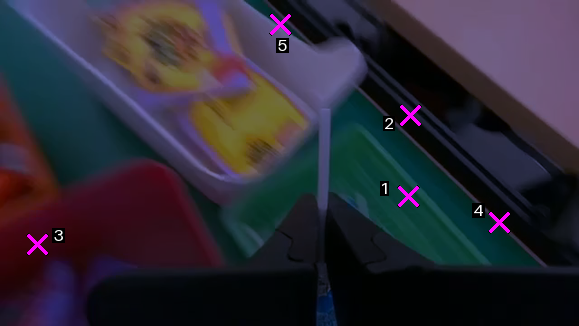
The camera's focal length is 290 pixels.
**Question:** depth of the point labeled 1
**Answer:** Around 19.6 cm.

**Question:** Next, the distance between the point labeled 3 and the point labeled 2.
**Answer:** Around 29.0 cm.

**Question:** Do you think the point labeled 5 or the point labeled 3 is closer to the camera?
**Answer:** The point labeled 3.

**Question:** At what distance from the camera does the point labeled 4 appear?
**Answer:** Around 25.6 cm.

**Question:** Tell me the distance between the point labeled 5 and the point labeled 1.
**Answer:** Around 23.1 cm.

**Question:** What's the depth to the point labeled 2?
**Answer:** Around 27.6 cm.

